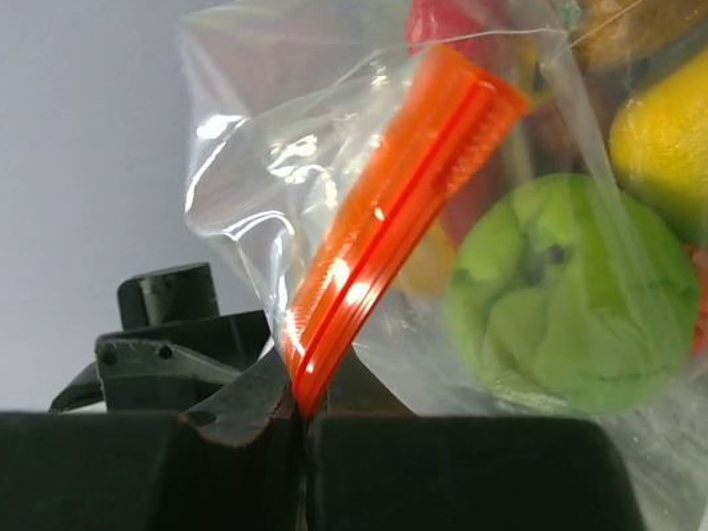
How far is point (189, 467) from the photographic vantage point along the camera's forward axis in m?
0.039

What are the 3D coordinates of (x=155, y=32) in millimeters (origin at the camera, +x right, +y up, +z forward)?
(-190, 223, 487)

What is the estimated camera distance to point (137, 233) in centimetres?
56.4

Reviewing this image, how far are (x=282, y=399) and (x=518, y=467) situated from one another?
56 mm

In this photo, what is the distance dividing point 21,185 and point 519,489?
0.598m

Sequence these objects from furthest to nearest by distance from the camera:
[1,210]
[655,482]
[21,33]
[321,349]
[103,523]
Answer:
[1,210]
[21,33]
[655,482]
[321,349]
[103,523]

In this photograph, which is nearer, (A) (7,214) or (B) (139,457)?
(B) (139,457)

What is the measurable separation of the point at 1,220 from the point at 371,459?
609 mm

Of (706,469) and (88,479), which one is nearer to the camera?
(88,479)

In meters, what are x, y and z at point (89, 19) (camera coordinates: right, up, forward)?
(-0.245, 0.228, 0.468)

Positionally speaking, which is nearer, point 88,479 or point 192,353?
point 88,479

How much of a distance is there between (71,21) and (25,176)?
0.158 metres

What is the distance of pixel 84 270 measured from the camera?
0.564m

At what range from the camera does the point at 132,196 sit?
0.547 meters

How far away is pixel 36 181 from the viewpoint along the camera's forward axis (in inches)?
20.21

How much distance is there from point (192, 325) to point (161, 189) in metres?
0.297

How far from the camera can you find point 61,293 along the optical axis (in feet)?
1.858

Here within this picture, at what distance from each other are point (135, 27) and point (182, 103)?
0.263ft

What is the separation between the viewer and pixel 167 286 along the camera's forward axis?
1.220 ft

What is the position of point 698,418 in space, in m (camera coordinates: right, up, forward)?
(0.167, -0.074, 0.259)

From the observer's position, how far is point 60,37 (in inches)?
18.42

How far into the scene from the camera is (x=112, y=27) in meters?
0.476

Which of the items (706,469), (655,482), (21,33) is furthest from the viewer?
(21,33)
